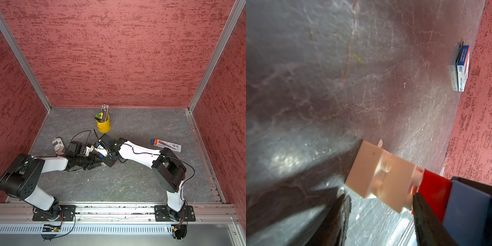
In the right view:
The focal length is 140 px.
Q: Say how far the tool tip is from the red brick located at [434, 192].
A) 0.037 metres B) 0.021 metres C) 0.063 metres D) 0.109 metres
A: A
